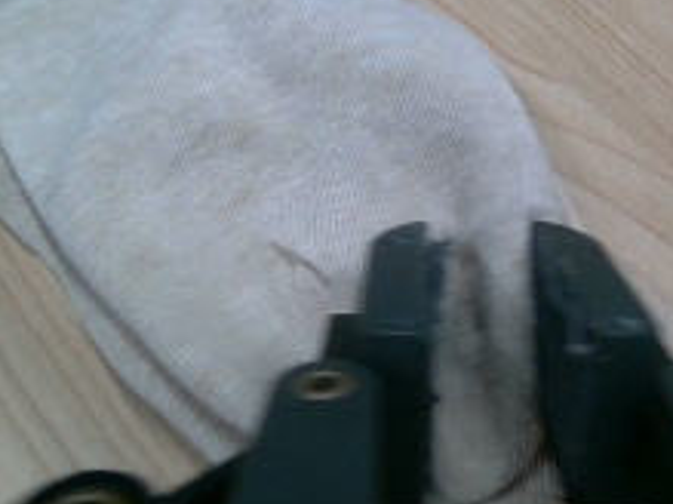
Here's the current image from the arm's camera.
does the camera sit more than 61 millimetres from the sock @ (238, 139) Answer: Yes
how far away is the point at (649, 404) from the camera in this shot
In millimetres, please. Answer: 68 millimetres or so.
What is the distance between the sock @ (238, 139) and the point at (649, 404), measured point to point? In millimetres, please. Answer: Roughly 80 millimetres.
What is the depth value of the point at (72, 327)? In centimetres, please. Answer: Roughly 12 centimetres.
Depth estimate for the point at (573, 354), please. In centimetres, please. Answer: Its depth is about 7 centimetres.
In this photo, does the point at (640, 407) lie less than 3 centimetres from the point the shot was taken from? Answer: No
